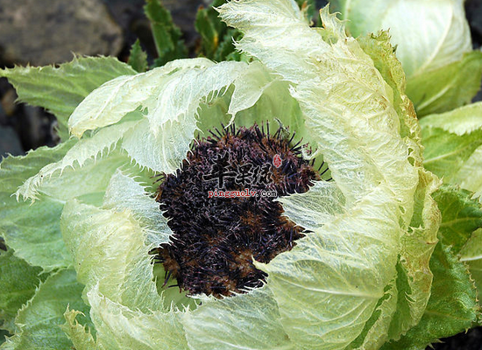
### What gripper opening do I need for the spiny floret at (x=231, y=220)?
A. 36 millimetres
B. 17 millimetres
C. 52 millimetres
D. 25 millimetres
C. 52 millimetres

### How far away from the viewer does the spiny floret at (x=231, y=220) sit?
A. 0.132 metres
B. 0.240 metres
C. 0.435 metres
B. 0.240 metres

